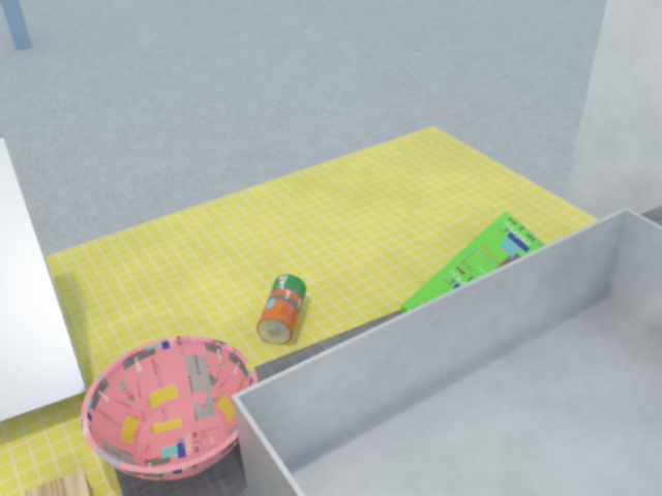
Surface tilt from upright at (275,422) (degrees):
0 deg
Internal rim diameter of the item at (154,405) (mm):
96 mm
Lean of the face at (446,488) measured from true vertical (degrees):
90 deg
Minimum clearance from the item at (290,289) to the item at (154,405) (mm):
46 mm
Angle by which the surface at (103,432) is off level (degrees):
61 deg
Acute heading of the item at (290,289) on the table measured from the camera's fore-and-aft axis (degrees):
12 deg
